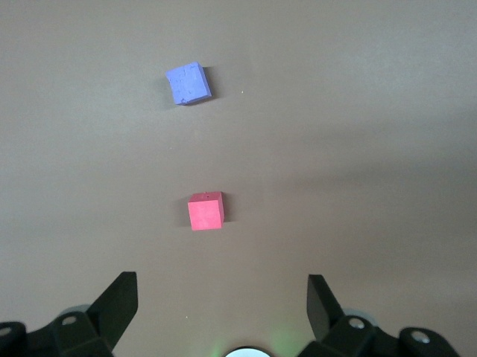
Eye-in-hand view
1. Reading the image line by line, starting at the top like a page of text, which of the pinkish-red cube at (206, 212) or the purple-blue cube at (188, 82) comes earlier?
The purple-blue cube
2. Which of the purple-blue cube at (188, 82) or the pinkish-red cube at (206, 212) survives longer if the picture is cropped downward from its top?
The pinkish-red cube
